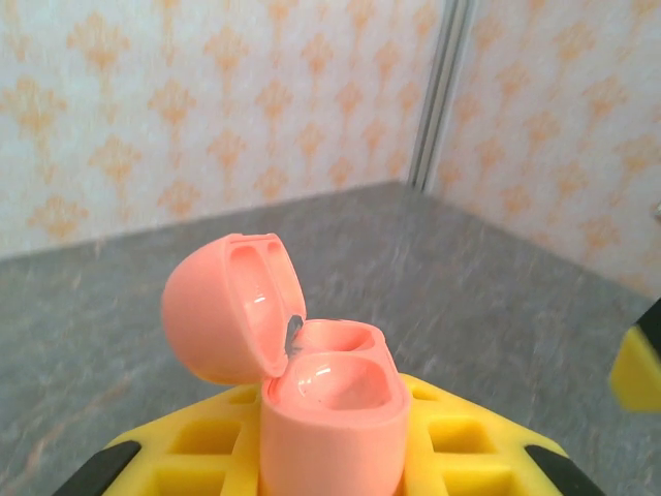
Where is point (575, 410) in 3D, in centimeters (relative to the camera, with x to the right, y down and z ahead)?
(21.8, 14.1, 35.0)

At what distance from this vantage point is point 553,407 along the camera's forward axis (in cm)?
35.0

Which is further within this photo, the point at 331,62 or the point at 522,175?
the point at 522,175

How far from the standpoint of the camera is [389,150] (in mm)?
773

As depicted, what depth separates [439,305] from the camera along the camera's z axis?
463 millimetres

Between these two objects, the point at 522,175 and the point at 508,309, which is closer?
the point at 508,309

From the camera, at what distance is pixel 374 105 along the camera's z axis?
69.7 cm

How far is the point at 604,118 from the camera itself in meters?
0.574

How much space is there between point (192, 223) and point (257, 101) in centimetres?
19.1

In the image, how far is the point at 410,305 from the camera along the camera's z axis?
457 mm

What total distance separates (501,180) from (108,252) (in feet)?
2.064

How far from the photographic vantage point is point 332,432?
49 mm

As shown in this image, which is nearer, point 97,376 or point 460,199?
point 97,376

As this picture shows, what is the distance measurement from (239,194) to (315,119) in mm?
168

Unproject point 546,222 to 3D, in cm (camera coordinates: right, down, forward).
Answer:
(36.9, -4.4, 67.2)

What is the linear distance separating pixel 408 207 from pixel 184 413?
66.3cm

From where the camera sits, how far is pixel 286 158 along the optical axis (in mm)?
632

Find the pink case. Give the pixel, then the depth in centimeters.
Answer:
(328,413), 5.2 centimeters
